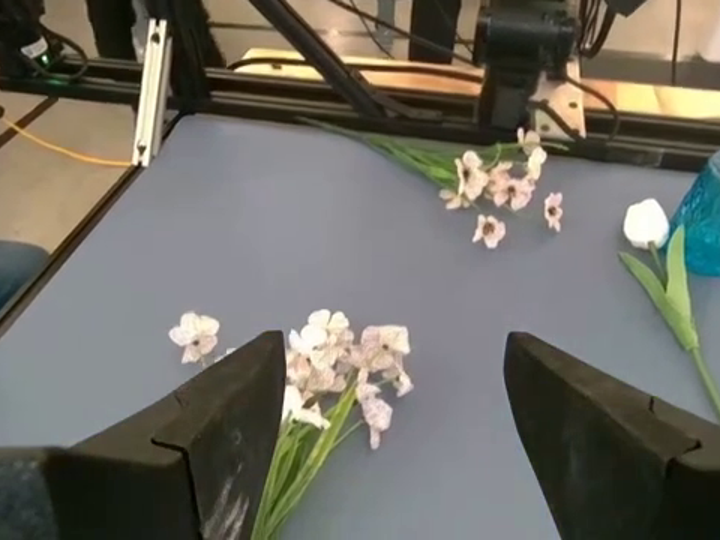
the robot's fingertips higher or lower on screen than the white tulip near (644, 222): lower
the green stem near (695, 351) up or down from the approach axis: down
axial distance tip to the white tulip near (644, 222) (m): 0.297
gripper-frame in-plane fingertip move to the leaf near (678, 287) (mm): right 235 and down 83
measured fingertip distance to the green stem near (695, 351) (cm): 33.6
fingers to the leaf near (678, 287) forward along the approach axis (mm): 240
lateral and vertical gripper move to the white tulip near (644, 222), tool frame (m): right 0.233 and down 0.048
